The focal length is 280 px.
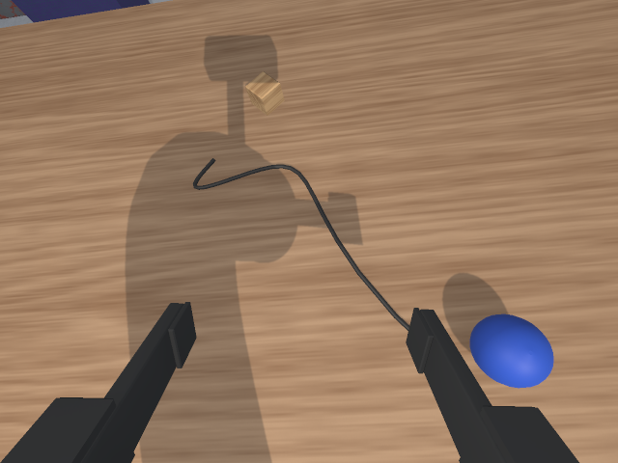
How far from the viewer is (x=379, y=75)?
281mm

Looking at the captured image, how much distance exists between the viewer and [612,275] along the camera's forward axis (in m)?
0.203

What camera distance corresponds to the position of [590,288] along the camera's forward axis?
0.202 m

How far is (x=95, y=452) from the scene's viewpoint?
0.244 feet

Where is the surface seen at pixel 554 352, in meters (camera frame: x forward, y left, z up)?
(0.192, -0.169, -0.083)

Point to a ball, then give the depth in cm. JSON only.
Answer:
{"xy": [511, 350], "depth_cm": 16.0}

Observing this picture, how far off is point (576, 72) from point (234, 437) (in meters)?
0.423

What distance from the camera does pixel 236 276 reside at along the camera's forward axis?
0.232 meters

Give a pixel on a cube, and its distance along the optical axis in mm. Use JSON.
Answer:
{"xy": [265, 93], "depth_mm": 258}

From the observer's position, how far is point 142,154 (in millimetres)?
280

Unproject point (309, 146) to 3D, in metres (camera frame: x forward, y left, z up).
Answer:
(0.263, 0.000, 0.080)

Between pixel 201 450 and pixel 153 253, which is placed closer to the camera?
pixel 201 450

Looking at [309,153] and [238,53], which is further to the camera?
[238,53]

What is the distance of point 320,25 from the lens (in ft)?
1.018

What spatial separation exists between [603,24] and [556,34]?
0.045 metres

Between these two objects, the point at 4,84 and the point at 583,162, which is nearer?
the point at 583,162

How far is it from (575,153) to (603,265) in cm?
9.5

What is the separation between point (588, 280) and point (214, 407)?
287 mm

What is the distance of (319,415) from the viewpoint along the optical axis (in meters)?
0.195
